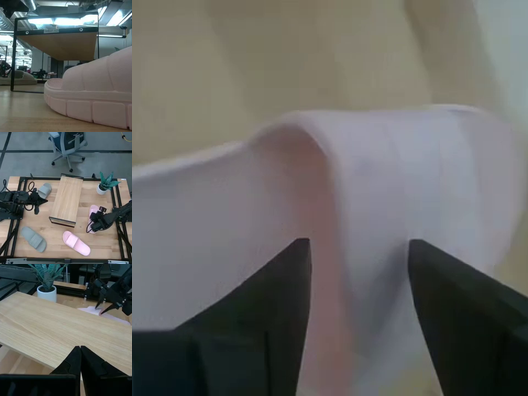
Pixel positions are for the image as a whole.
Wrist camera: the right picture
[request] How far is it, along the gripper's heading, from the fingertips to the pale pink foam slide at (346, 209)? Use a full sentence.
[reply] The approach depth from the fingertips to the pale pink foam slide at (346, 209) is about 1.3 centimeters.
